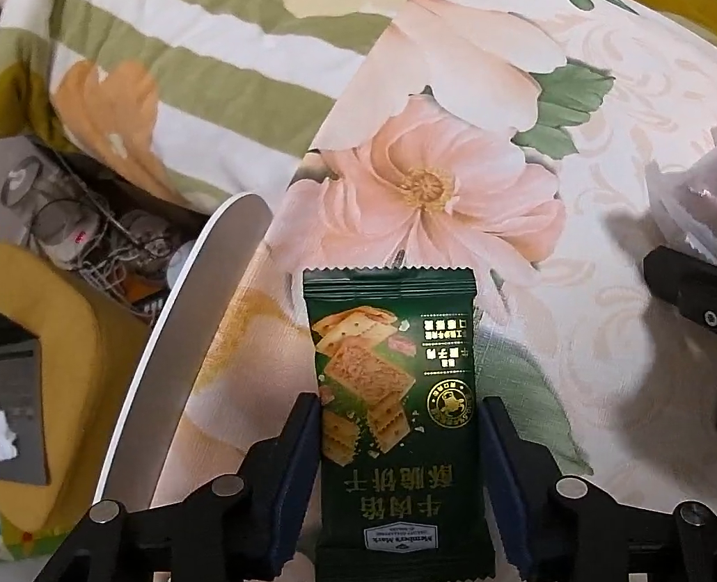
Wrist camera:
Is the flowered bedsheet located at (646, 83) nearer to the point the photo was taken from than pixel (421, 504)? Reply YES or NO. NO
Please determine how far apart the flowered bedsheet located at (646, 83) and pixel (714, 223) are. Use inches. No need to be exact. The distance is about 4 inches.
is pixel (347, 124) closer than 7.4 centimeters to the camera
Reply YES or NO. NO
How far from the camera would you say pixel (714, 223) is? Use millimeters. Looks like 101 millimeters.
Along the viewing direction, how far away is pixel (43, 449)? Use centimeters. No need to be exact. 48 centimeters.
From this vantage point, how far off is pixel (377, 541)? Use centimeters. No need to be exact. 11 centimeters from the camera.
